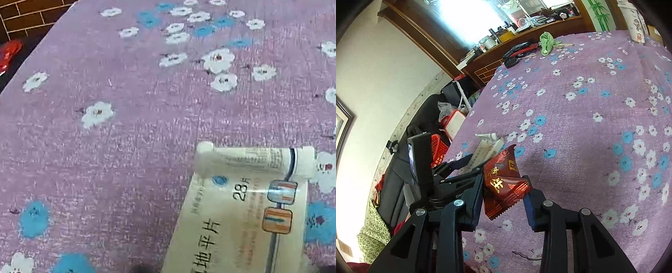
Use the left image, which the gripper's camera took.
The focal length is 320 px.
[request] Calculate the distance from the spot at (143, 192) to the spot at (132, 213). Use millimeters. Reply in plain English.
[reply] About 12mm.
[request] how far away is the spot at (262, 71) from the camera in this shot
Use millimeters. Reply in plain English.
[reply] The camera is 216mm from the spot at (262, 71).
[request] please estimate depth for the spot at (143, 192)
Use millimeters. Reply in plain English.
[reply] Its depth is about 156mm.
